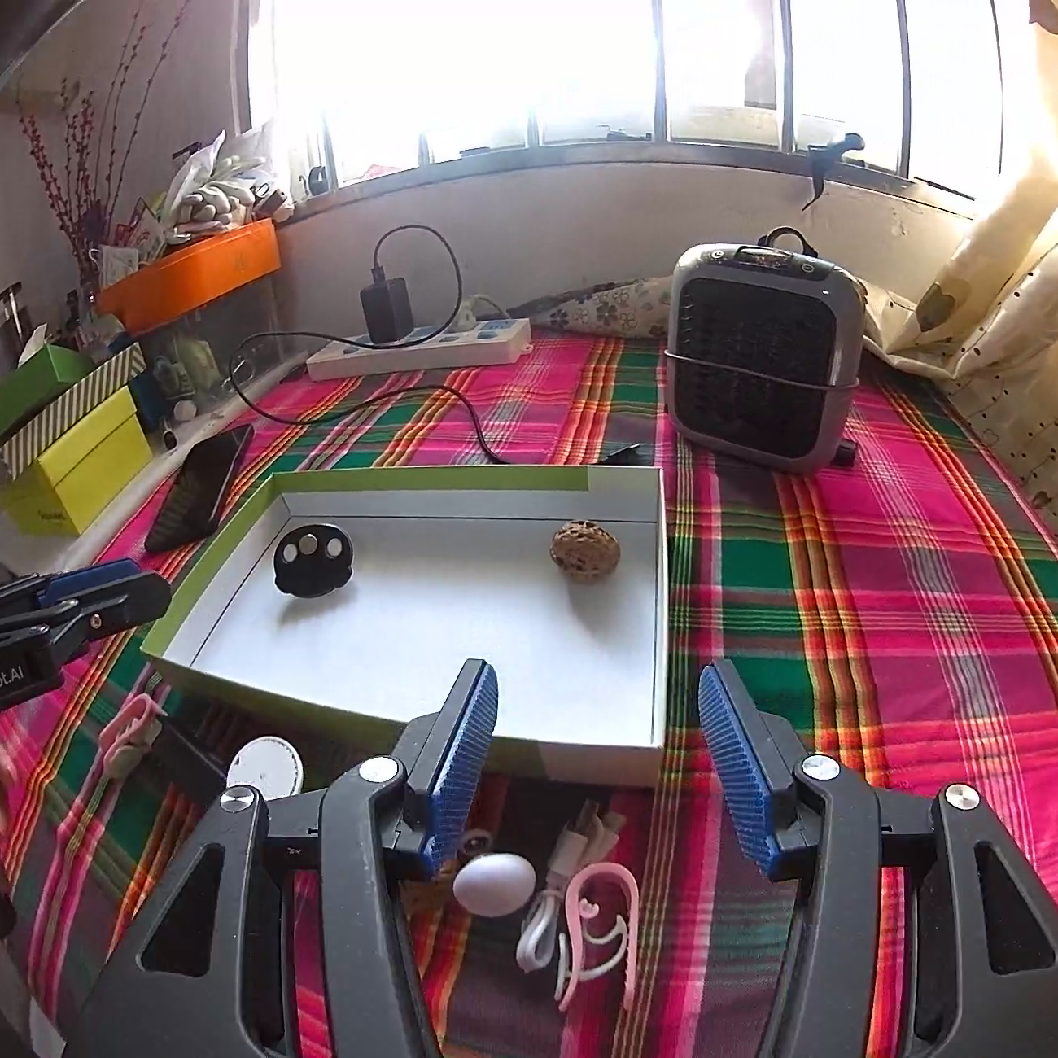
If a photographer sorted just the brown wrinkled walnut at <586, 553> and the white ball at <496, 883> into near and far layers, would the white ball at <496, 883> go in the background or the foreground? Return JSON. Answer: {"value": "the foreground"}
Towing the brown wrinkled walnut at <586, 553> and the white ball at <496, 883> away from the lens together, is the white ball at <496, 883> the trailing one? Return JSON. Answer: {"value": "yes"}
